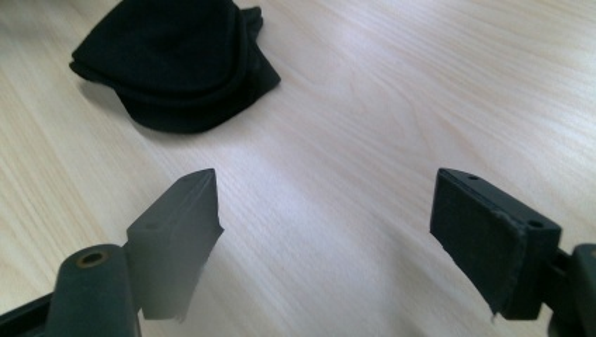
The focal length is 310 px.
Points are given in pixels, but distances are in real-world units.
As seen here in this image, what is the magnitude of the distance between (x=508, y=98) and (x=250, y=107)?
13.8 centimetres

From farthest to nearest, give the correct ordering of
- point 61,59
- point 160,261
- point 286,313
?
point 61,59 > point 286,313 > point 160,261

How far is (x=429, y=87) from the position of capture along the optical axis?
0.550 feet

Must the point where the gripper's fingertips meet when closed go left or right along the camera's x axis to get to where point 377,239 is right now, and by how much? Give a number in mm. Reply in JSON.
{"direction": "right", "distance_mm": 23}

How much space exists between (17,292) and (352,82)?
174mm

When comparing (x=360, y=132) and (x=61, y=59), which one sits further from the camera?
(x=61, y=59)

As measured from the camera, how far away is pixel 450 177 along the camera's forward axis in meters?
0.087

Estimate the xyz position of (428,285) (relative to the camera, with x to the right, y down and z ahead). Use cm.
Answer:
(4.9, 4.4, 11.3)

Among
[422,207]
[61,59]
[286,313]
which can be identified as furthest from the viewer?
[61,59]

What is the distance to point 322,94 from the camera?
165 mm

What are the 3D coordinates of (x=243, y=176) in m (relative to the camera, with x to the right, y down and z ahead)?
(-0.024, 0.004, 0.138)

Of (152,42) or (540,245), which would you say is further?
(152,42)

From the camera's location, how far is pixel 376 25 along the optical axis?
0.649 ft

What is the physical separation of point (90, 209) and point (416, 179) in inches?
5.63

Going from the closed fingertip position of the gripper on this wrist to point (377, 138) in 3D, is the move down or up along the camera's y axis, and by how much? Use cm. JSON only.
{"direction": "up", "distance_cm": 2.1}

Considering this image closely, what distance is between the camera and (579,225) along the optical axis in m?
0.125

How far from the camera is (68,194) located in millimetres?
134

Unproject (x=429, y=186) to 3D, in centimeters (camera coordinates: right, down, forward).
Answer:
(5.9, 0.8, 13.5)

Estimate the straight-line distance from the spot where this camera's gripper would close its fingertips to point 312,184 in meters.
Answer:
0.024

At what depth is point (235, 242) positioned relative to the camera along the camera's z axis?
12.2 centimetres

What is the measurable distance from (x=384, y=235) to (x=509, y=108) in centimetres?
10.2

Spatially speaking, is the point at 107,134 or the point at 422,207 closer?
the point at 422,207

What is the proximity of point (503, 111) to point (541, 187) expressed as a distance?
45mm

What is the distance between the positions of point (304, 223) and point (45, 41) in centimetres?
20.3

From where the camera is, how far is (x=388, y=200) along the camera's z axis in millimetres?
132

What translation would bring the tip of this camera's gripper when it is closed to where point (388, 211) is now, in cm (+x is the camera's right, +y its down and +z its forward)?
(3.0, 1.2, 1.7)

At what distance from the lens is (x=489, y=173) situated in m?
0.139
